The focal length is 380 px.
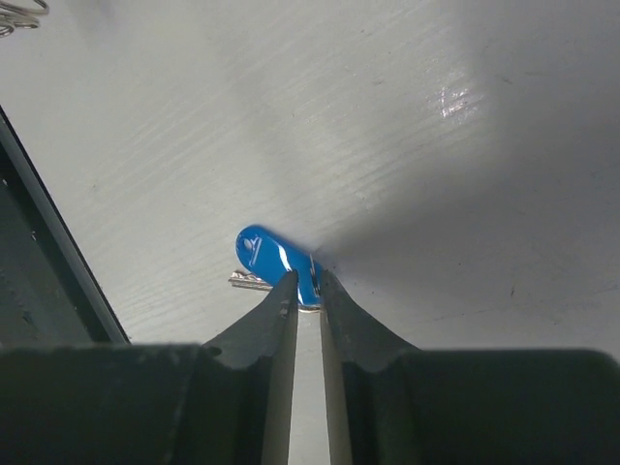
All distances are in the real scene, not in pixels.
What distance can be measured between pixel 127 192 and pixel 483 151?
0.17 m

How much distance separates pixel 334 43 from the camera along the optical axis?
12.9 centimetres

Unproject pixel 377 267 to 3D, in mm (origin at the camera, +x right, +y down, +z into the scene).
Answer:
(26, 12, 150)

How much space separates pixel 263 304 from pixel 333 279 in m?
0.03

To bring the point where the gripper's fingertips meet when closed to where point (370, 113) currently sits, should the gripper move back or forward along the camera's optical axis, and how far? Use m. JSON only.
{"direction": "back", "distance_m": 0.018}

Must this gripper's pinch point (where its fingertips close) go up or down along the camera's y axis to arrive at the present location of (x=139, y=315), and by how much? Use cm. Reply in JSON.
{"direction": "down", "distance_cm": 3.0}

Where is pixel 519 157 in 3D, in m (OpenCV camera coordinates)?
(0.065, -0.025, 0.116)

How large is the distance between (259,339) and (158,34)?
0.470 feet

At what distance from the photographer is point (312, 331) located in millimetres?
174

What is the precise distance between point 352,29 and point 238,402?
0.398ft

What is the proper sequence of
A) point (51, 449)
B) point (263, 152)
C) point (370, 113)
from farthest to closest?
point (263, 152) → point (370, 113) → point (51, 449)

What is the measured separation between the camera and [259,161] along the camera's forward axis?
157mm

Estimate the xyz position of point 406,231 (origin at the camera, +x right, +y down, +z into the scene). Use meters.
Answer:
(0.035, -0.002, 0.140)

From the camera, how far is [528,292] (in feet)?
0.42

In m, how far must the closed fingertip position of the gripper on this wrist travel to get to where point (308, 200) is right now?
0.03

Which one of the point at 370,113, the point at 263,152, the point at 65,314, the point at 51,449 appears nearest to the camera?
the point at 51,449

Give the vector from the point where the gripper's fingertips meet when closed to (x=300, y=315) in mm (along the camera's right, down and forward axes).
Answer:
(-3, 18, 25)

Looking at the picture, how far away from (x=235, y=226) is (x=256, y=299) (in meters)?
0.04

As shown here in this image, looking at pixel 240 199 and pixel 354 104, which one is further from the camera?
pixel 240 199

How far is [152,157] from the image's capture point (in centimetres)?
18.3

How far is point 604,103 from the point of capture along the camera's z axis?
0.340 feet

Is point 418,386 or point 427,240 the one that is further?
point 427,240

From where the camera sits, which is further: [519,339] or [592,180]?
[519,339]

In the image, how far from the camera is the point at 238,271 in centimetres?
18.3

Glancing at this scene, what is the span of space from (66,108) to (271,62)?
5.08 inches

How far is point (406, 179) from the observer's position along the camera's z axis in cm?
13.4

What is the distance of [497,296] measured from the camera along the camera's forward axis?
5.24 inches
